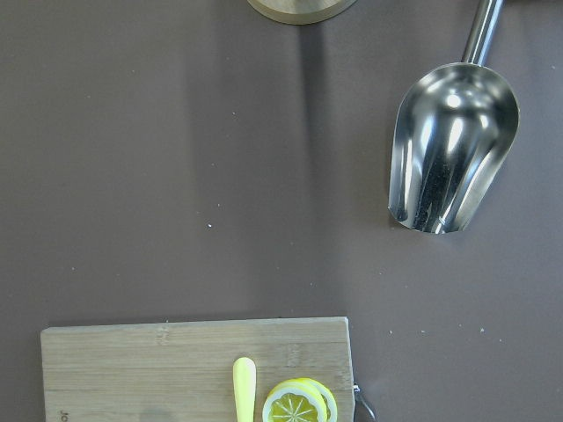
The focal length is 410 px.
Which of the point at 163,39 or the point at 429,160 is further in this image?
the point at 163,39

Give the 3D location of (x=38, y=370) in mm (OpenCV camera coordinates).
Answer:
(-273, 180, 452)

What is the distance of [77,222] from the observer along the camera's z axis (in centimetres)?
44.9

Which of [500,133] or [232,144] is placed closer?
[500,133]

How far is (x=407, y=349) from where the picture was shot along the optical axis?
37.9 cm

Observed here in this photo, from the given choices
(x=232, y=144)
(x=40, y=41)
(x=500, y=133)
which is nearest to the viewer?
(x=500, y=133)

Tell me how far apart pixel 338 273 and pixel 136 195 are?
0.748ft

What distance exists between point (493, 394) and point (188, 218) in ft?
1.093

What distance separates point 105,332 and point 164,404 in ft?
0.317

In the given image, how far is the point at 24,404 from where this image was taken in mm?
454

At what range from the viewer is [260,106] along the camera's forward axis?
1.359 feet

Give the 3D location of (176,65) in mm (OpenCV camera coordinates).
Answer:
(-113, -154, 433)

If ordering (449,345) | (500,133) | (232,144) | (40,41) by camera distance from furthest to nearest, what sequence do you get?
1. (40,41)
2. (232,144)
3. (449,345)
4. (500,133)

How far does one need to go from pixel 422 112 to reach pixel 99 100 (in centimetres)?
33.9

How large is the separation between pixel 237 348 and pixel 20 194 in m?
0.305

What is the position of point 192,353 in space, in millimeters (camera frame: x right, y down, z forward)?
(-90, 145, 407)

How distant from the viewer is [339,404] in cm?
37.7

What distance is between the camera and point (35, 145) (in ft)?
1.515

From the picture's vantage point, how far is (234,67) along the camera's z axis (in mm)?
421

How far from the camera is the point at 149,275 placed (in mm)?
430

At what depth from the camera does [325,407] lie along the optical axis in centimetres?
36.8

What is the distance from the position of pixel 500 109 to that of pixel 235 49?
0.847 ft

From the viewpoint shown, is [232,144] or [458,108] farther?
[232,144]
